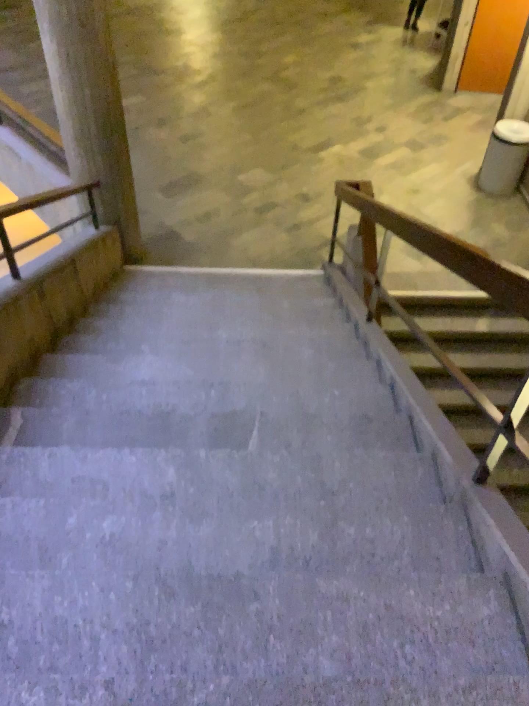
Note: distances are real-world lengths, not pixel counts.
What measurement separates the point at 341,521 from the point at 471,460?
21.2 inches

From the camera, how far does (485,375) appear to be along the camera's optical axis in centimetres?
214

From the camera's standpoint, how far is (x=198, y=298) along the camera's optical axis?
428 centimetres

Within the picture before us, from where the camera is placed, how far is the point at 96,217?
479cm

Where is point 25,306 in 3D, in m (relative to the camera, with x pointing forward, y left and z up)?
(3.08, 1.26, 0.21)

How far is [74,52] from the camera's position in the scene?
4395mm

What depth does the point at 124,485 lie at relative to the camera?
6.74 ft

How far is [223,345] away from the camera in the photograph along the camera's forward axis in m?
3.42

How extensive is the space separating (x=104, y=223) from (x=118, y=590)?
3799 mm

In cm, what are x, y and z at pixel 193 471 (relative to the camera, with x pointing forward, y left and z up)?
(219, 26, -47)

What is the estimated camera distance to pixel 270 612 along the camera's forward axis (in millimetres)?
1595

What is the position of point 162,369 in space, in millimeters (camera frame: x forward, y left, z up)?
(3070, 530, -126)

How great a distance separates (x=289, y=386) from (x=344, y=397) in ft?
0.94

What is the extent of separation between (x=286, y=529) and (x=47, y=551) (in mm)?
740

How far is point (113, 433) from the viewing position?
8.14 feet

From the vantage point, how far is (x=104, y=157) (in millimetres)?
4840

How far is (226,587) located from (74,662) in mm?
438

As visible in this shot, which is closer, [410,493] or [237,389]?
[410,493]

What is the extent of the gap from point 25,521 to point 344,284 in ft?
10.4

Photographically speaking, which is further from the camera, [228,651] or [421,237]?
[421,237]

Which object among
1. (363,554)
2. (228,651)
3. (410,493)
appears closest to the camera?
(228,651)

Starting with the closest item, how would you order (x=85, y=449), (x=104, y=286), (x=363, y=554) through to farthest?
1. (x=363, y=554)
2. (x=85, y=449)
3. (x=104, y=286)

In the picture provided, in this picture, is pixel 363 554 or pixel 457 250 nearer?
pixel 363 554
